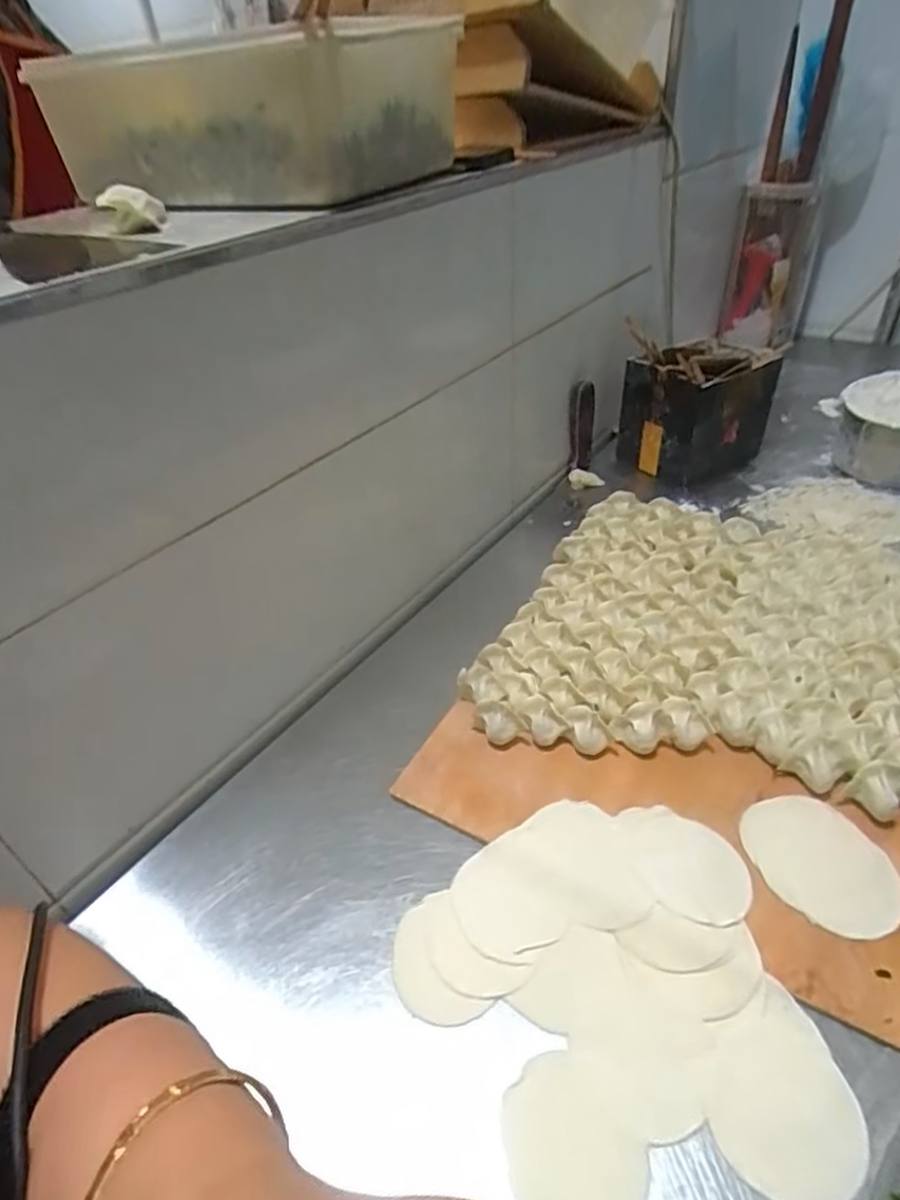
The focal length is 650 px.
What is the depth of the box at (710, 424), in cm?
83.2
